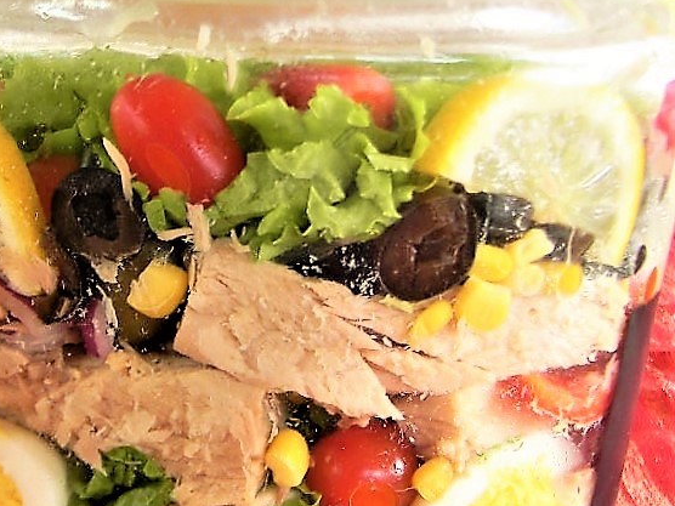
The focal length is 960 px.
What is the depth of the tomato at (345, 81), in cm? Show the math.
Edges: (269, 76), (396, 104)
Physical span ≈ 2.5 cm
Span in pixels = √((396 - 269)² + (104 - 76)²) = 130 px
Distance = focal length × physical span / span in pixels = 960 × 2.5 / 130 = 18.5 cm
